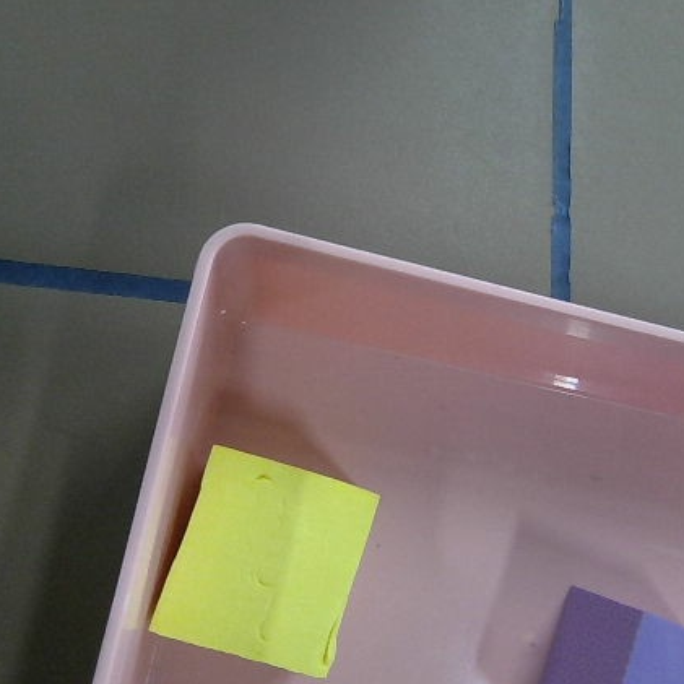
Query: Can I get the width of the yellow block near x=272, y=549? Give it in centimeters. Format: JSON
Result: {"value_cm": 6}
